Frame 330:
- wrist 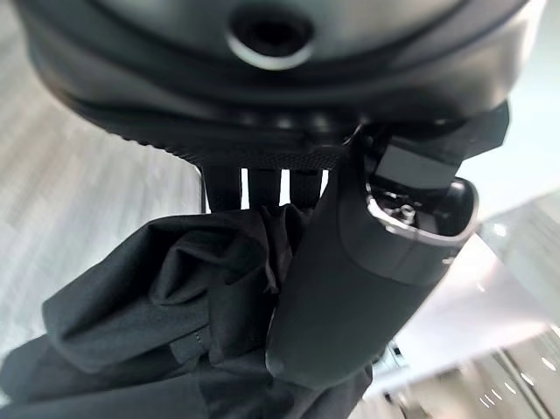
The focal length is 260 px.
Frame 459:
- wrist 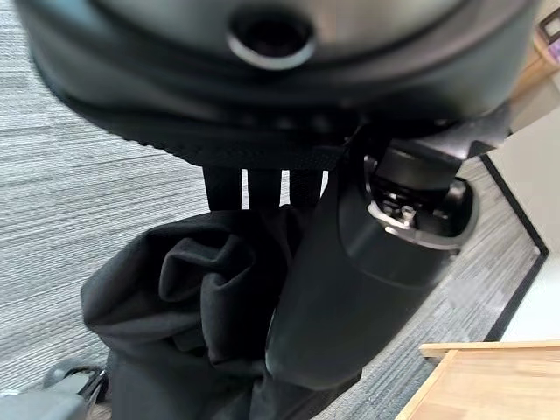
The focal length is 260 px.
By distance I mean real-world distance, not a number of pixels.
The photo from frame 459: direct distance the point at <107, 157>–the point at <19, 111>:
20.5cm
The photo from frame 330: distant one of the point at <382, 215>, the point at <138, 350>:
the point at <138, 350>
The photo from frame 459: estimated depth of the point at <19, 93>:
59.4cm
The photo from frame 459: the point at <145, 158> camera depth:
65.8cm
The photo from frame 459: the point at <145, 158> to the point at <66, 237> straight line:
24.1cm
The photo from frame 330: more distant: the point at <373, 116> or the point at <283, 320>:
the point at <283, 320>
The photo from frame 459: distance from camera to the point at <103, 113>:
5.4cm
